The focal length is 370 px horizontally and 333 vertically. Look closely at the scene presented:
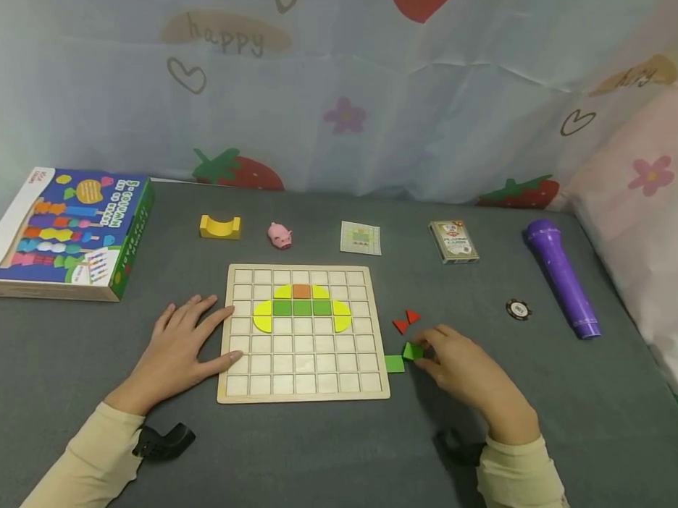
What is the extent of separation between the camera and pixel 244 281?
0.554m

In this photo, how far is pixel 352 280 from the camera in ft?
1.945

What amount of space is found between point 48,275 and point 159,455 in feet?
0.932

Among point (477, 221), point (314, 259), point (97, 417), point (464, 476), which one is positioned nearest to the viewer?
point (97, 417)

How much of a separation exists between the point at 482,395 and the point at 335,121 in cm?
46.6

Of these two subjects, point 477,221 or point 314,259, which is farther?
point 477,221

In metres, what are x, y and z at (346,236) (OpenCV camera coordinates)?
(0.013, -0.033, 0.642)

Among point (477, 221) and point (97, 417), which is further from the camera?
point (477, 221)

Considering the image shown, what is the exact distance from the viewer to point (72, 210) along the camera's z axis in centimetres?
51.1

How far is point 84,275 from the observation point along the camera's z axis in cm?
46.1

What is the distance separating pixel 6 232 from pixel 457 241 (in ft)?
2.240

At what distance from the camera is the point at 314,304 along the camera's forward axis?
551 millimetres

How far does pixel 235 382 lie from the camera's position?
0.467 meters

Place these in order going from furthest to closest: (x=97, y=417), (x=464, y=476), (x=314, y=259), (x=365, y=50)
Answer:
(x=314, y=259)
(x=365, y=50)
(x=464, y=476)
(x=97, y=417)

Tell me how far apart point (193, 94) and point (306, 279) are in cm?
34.0

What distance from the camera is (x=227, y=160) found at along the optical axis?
2.060 ft

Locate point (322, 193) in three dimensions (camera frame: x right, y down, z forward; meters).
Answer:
(-0.032, -0.132, 0.727)

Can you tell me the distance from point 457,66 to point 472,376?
0.461 m

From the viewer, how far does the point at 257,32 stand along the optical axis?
43.2 centimetres

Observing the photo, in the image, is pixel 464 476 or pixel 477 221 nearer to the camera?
pixel 464 476

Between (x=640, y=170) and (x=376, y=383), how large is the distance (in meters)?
0.583

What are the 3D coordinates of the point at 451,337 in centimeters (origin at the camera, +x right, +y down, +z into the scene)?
(13.9, 11.4, 47.3)

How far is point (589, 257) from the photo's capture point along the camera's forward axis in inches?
28.03
